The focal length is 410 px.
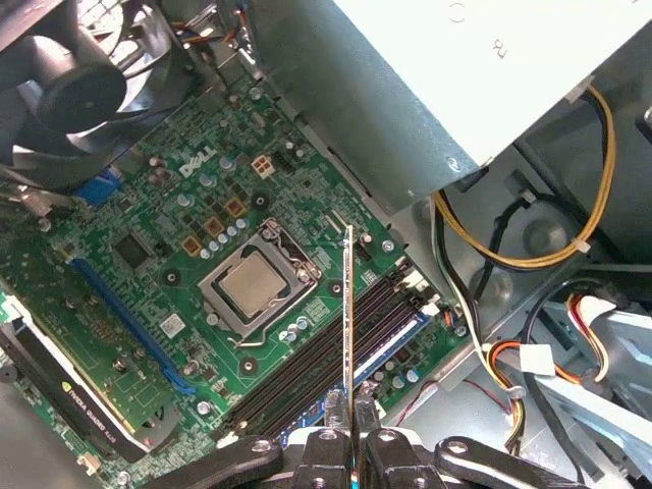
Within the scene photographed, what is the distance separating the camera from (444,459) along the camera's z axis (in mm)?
95

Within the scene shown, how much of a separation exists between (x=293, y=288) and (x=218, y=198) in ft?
0.25

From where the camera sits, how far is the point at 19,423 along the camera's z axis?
0.24m

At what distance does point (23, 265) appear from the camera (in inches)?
8.01

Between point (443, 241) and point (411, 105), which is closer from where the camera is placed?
point (411, 105)

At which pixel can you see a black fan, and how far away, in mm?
(71,83), 148 mm

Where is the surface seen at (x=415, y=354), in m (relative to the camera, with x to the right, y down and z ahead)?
(0.059, 0.068, 0.262)

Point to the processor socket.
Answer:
(256, 286)

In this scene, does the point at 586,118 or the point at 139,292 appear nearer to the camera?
the point at 586,118

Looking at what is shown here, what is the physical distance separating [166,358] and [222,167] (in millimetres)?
126

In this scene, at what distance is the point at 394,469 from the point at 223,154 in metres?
0.22

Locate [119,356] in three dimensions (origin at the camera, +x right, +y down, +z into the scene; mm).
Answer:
(-111, 58, 217)

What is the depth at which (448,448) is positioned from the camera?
0.323 feet

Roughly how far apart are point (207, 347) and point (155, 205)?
0.10 meters

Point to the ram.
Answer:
(346,307)

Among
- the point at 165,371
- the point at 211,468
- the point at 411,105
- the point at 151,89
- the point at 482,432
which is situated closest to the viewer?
the point at 211,468

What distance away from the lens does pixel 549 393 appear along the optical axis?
195 millimetres

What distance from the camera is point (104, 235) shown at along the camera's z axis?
258 millimetres

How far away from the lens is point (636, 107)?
0.592 feet

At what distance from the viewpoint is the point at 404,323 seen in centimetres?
24.2
